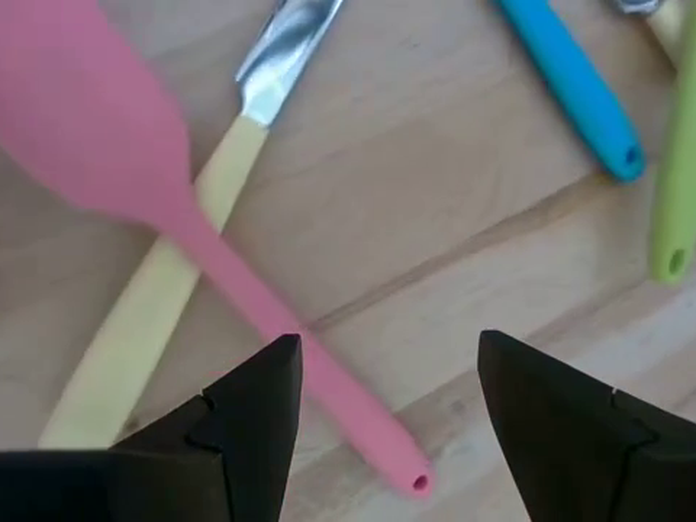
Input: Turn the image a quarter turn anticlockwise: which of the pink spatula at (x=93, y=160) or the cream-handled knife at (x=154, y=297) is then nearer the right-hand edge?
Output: the cream-handled knife
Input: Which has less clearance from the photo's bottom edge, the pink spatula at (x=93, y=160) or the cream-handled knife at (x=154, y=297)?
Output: the cream-handled knife
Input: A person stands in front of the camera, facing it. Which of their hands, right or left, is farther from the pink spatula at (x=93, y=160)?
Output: left
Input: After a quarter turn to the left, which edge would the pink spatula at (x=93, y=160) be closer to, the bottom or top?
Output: bottom
